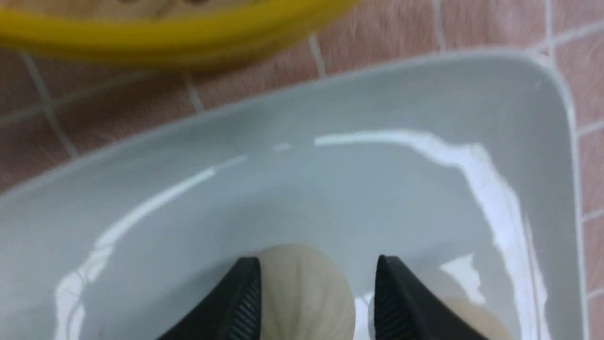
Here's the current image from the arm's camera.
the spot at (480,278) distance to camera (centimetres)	18
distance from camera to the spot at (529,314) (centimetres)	19
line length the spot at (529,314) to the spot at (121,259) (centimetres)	17
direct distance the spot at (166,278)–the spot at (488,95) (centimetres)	14
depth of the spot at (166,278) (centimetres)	16
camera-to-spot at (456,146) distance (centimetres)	17
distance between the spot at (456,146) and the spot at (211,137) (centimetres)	9
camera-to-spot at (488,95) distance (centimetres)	16
